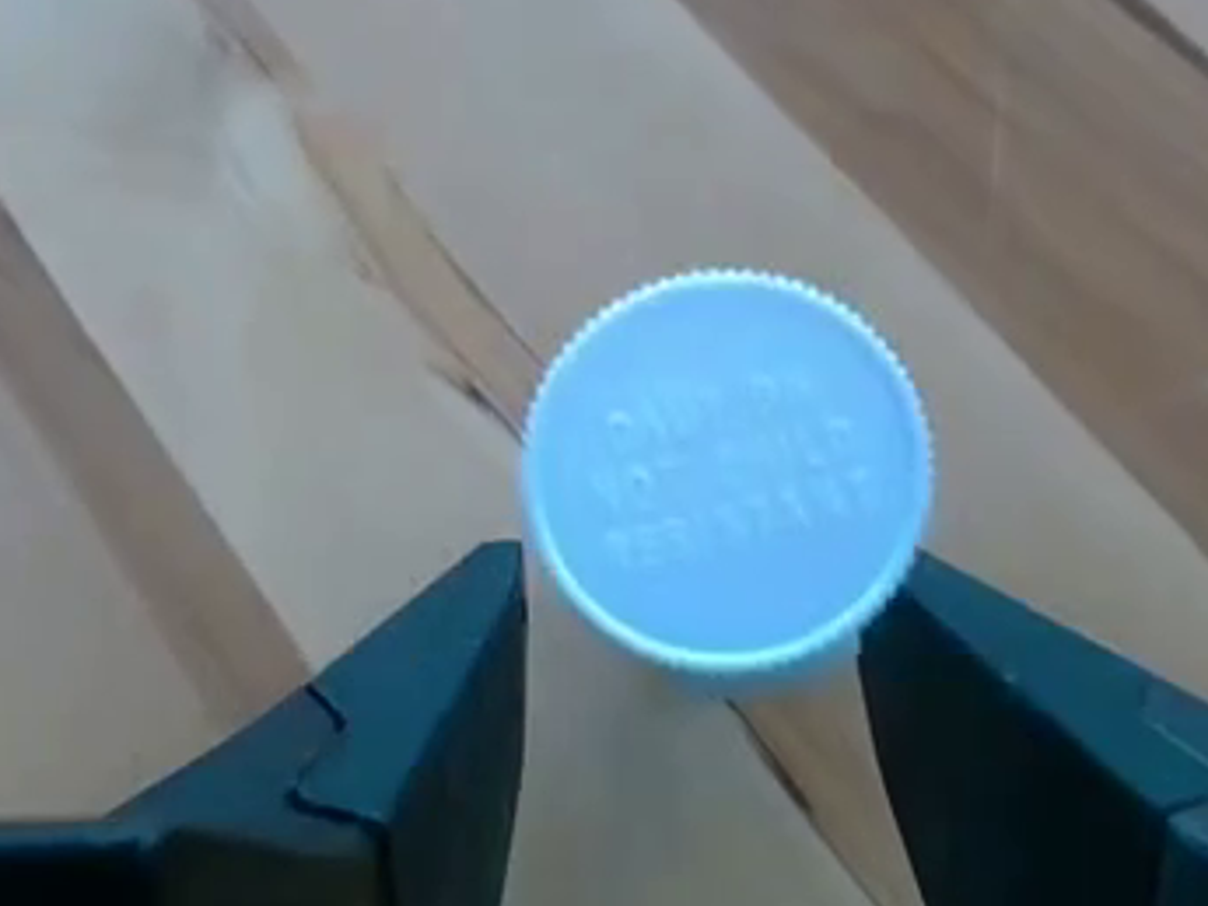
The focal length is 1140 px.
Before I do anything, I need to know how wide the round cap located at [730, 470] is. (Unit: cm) I'd put it at 2.6 centimetres.
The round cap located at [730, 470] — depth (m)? Approximately 0.073 metres.
